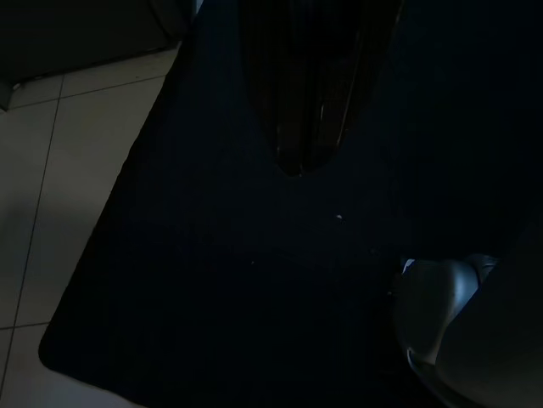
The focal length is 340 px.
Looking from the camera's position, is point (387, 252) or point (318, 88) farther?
point (387, 252)

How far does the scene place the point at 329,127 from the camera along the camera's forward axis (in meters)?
0.08

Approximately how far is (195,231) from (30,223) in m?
0.46

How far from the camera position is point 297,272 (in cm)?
58.9

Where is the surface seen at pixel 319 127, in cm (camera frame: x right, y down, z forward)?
(1.0, -1.9, 7.7)

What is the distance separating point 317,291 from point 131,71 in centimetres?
75.5

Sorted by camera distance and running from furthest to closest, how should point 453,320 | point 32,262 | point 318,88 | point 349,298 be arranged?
point 32,262 → point 349,298 → point 453,320 → point 318,88

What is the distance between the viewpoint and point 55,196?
81.8 centimetres

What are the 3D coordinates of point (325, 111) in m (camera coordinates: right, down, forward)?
(0.011, -0.021, 0.073)

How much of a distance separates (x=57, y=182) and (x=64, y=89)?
29.4 centimetres

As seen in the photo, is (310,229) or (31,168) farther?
(31,168)

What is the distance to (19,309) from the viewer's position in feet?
2.38

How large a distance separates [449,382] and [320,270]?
1.178 feet

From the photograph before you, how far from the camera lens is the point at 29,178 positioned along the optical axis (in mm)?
852

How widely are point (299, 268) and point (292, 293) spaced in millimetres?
47

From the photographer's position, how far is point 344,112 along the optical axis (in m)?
0.07

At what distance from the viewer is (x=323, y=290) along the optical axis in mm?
561

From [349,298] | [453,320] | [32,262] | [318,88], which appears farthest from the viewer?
[32,262]

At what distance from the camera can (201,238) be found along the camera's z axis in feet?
2.17

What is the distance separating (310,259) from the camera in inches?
23.30

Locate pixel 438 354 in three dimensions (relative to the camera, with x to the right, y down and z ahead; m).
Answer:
(0.116, 0.101, 0.239)

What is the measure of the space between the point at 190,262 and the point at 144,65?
1.900 feet

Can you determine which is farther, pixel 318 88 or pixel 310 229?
pixel 310 229
